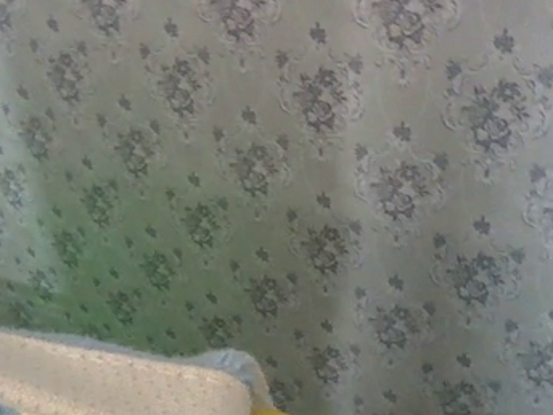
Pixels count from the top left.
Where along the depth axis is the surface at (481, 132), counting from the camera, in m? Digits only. 0.413
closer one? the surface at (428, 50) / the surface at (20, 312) surface at (428, 50)
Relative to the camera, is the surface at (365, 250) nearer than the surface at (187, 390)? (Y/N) N
